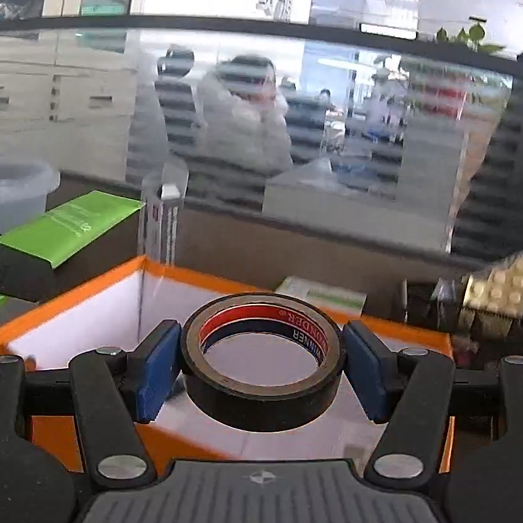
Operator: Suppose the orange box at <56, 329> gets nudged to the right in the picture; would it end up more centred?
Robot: yes
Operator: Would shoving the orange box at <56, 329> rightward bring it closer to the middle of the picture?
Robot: yes
